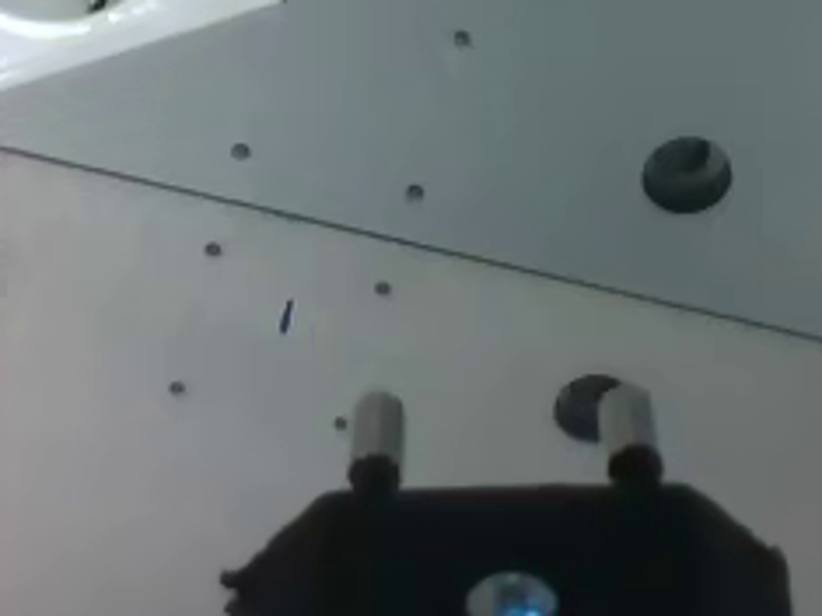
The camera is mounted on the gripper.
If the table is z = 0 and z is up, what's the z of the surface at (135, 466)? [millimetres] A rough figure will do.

0 mm.

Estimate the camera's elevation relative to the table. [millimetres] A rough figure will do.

372 mm.

